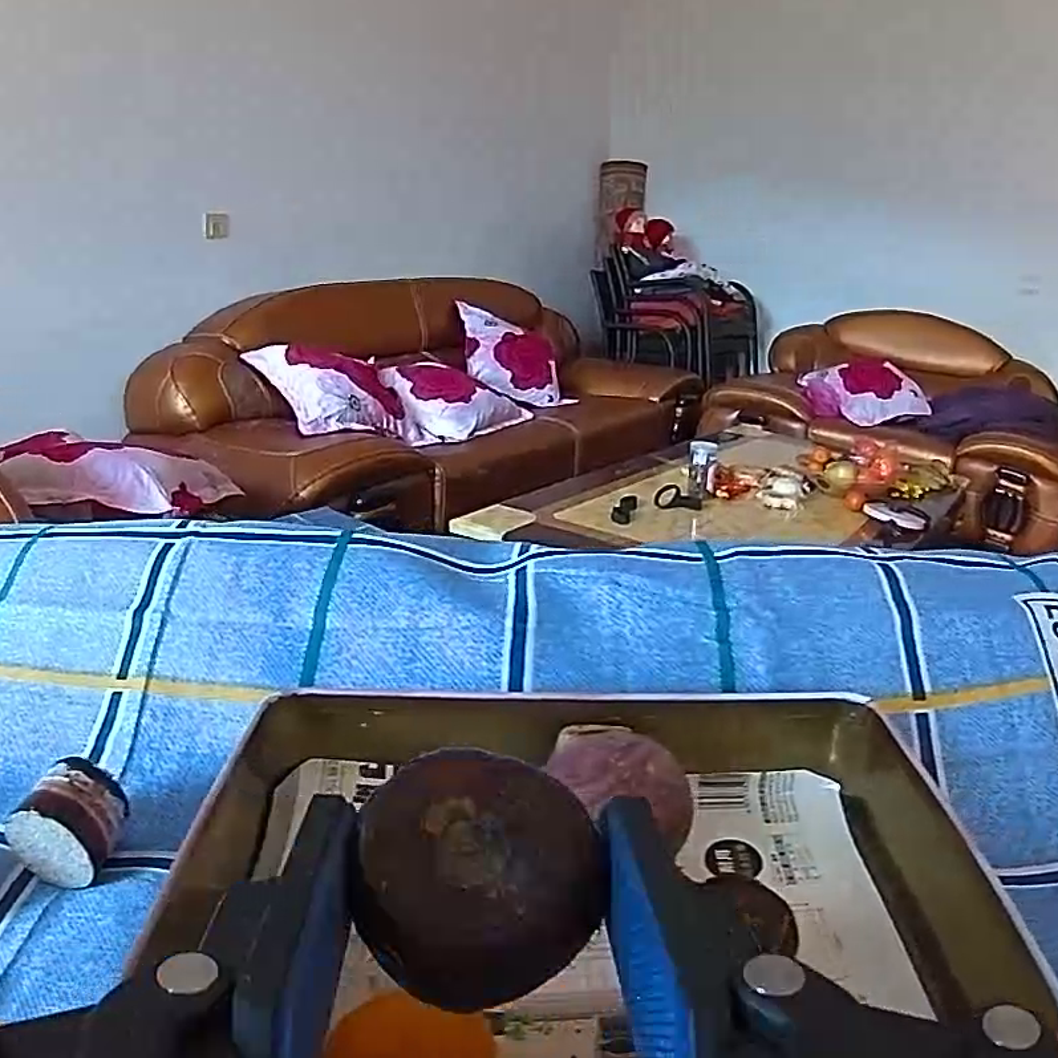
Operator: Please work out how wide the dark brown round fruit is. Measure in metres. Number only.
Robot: 0.035
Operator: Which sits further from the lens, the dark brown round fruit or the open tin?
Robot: open tin
